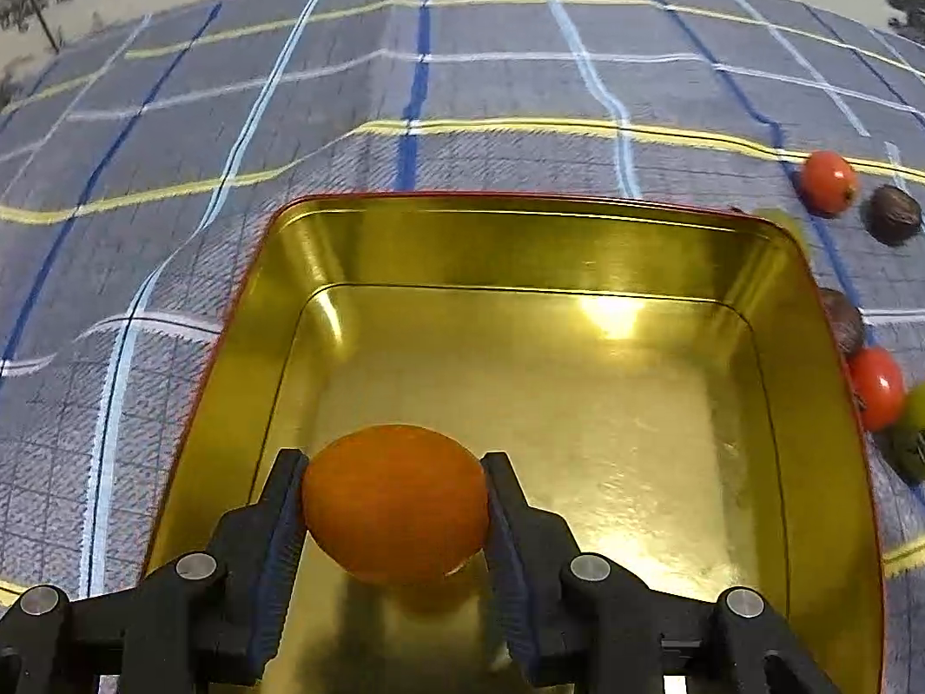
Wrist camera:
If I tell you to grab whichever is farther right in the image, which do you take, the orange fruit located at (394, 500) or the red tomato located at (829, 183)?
the red tomato
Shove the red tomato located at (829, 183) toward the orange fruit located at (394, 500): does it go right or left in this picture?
left
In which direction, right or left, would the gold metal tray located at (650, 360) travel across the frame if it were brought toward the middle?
left
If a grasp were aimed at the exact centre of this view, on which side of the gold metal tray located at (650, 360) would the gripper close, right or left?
left
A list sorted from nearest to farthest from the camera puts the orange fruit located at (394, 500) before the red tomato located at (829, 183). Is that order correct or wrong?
correct
